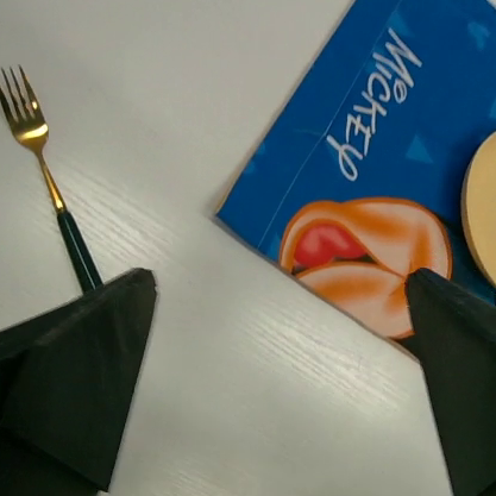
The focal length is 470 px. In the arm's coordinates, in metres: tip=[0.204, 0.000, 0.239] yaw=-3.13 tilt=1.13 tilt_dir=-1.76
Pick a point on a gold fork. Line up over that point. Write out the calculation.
Gold fork: at (48, 180)
Where the gripper would land: (174, 304)
Error right in the image ≈ -0.095 m
Error up in the image ≈ 0.088 m
Image right, in the arm's axes = (cos(yaw), sin(yaw)) = (cos(-3.13), sin(-3.13)) = (-1.000, -0.012)
Image up, in the arm's axes = (-sin(yaw), cos(yaw)) = (0.012, -1.000)
Move = error right * image right + error up * image up = -0.095 * (-1.000, -0.012) + 0.088 * (0.012, -1.000) = (0.096, -0.087) m
Target = tip + move = (0.204, 0.000) + (0.096, -0.087) = (0.300, -0.087) m
Length of the move = sqrt(0.096^2 + (-0.087)^2) = 0.130 m
Lined up to begin with (within 0.02 m)? 0.130 >= 0.02, so no
